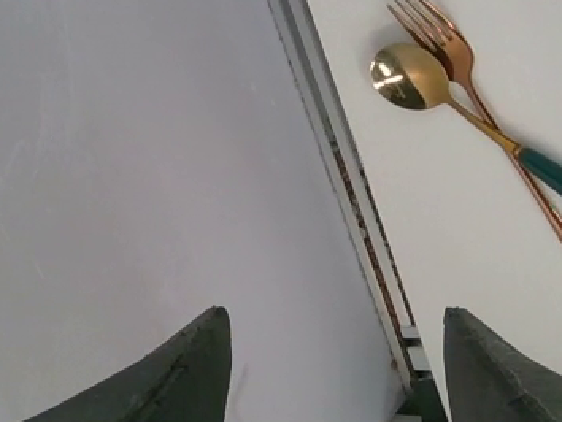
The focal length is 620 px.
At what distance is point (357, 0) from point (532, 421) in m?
0.345

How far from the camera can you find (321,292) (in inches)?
19.10

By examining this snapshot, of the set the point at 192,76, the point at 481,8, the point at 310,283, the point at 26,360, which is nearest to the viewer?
the point at 26,360

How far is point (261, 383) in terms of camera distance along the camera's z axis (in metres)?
0.427

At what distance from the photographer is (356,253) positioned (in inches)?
20.53

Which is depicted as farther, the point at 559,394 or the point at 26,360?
the point at 26,360

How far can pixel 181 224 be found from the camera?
399mm

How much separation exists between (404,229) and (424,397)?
16.0 centimetres

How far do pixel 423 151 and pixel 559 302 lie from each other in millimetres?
129

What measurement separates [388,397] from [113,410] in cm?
48.0

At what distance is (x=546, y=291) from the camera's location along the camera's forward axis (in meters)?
0.374

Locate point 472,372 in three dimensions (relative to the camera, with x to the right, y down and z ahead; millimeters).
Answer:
(36, 30, 111)

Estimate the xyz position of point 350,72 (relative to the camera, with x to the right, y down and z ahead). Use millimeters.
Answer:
(46, -90, 405)

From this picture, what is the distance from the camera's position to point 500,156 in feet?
1.186

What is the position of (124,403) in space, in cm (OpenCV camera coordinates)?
(-2.2, 2.8, 8.9)

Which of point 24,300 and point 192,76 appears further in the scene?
point 192,76

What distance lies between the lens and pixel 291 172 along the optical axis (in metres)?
0.478

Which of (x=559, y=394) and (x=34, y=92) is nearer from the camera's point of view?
(x=559, y=394)

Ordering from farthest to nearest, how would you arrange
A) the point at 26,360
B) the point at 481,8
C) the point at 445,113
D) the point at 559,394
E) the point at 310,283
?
the point at 310,283 > the point at 445,113 > the point at 481,8 > the point at 26,360 > the point at 559,394

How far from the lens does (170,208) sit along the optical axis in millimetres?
395

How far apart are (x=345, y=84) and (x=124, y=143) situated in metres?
0.145

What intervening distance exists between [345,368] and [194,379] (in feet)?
1.318

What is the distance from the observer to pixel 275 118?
472 mm
